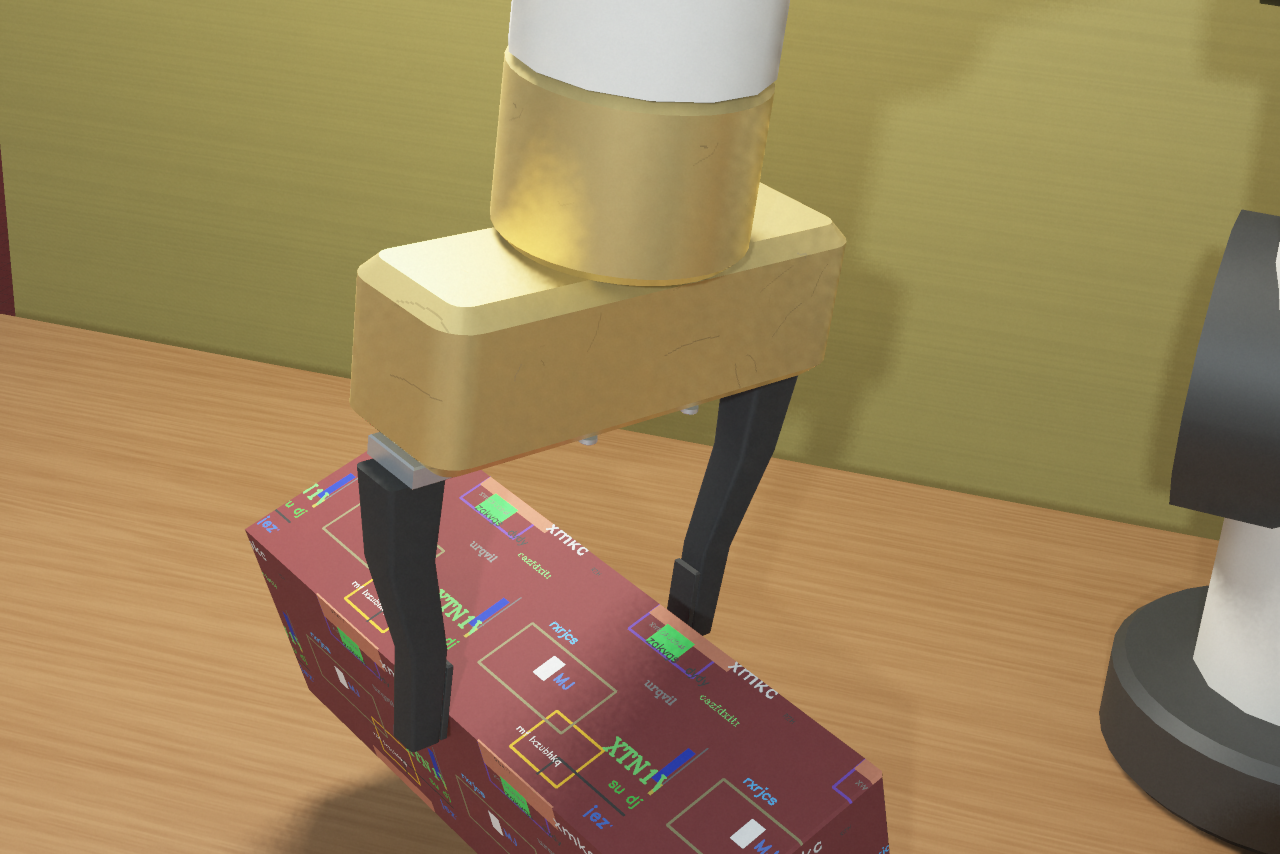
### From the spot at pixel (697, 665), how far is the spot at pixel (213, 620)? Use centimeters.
28.3 cm.

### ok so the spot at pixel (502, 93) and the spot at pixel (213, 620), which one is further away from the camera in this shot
The spot at pixel (213, 620).

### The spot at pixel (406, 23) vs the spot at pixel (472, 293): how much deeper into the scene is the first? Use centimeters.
59.1 cm.

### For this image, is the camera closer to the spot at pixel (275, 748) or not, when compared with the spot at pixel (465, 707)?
No.

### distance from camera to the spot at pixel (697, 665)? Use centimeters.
49.1 cm.

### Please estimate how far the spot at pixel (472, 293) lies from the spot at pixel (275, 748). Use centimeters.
27.5 cm.

